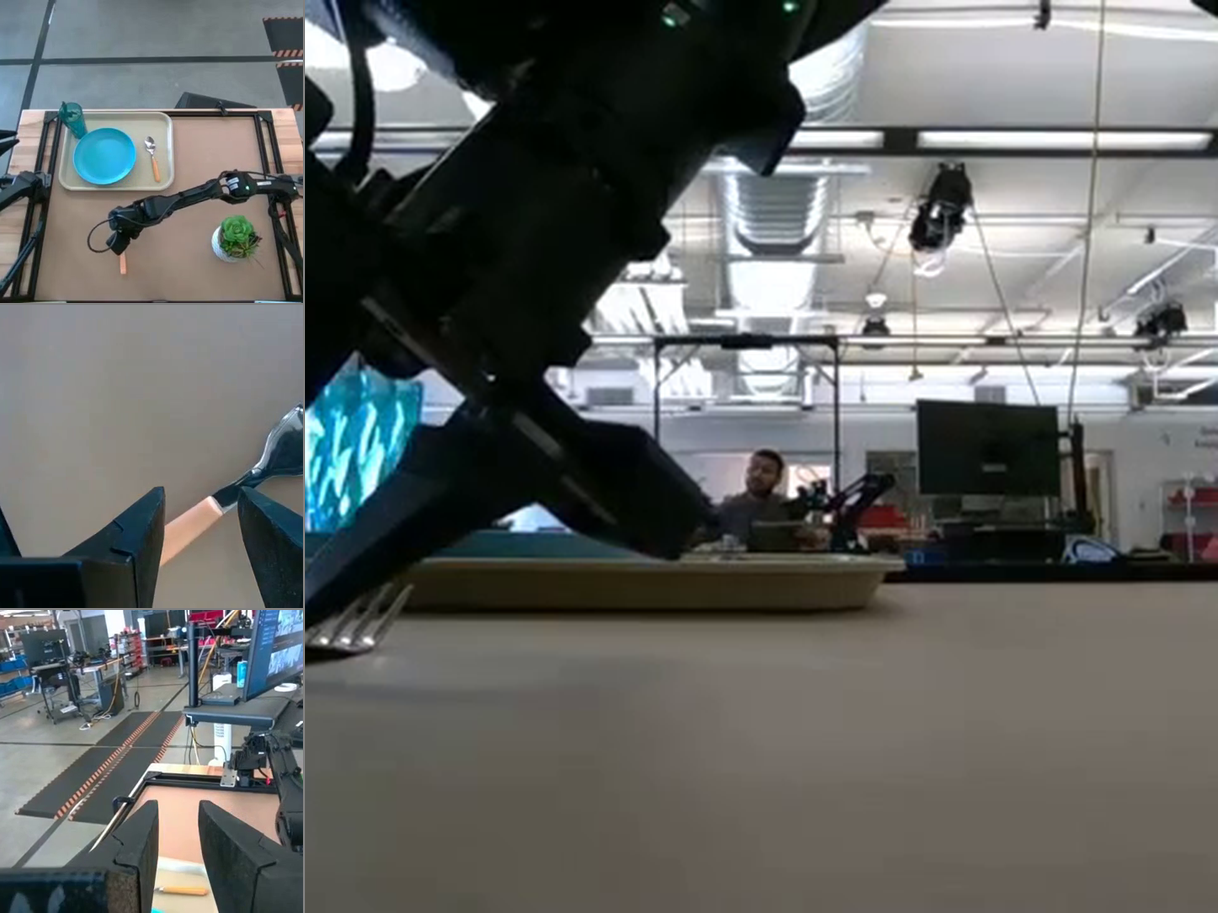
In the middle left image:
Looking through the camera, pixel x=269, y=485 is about 11.9 centimeters away.
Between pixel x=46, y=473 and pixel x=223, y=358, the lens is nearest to pixel x=223, y=358.
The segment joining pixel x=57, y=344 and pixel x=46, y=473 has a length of 9.2 centimeters.
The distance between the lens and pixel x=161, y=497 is 9.4 centimeters.
